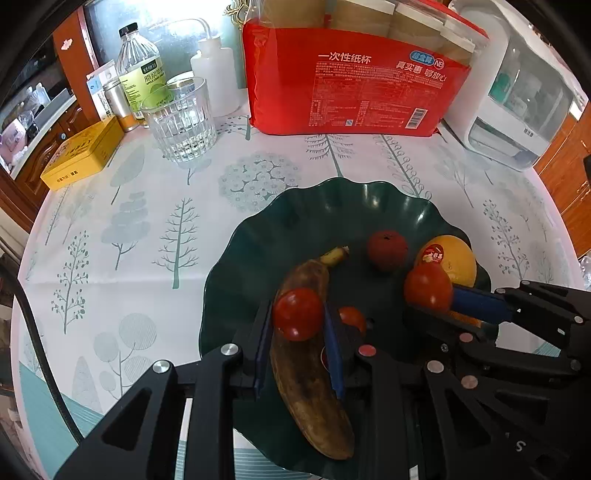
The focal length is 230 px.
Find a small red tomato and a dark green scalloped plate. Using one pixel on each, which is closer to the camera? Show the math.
Small red tomato: pixel (297, 312), depth: about 10.8 cm
Dark green scalloped plate: pixel (332, 199), depth: about 19.1 cm
Comparison: 10.8 < 19.1
Closer to the camera: small red tomato
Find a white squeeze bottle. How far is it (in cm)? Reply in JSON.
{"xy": [218, 78], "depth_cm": 23.1}
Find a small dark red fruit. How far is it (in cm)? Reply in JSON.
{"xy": [387, 249], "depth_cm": 15.9}
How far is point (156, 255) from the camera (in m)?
0.186
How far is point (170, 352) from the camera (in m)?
0.149
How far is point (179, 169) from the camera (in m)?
0.237
